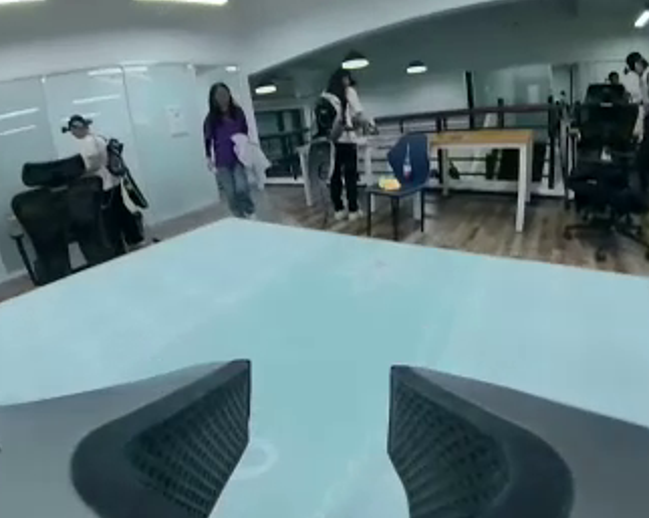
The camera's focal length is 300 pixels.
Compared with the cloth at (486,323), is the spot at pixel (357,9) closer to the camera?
No
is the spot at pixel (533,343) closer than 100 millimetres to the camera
No
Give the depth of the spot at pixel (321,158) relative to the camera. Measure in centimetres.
263.5 centimetres
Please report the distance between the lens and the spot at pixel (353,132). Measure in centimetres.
259.3 centimetres
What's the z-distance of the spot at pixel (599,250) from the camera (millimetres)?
1631 millimetres
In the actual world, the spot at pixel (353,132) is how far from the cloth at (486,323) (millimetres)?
2589 millimetres
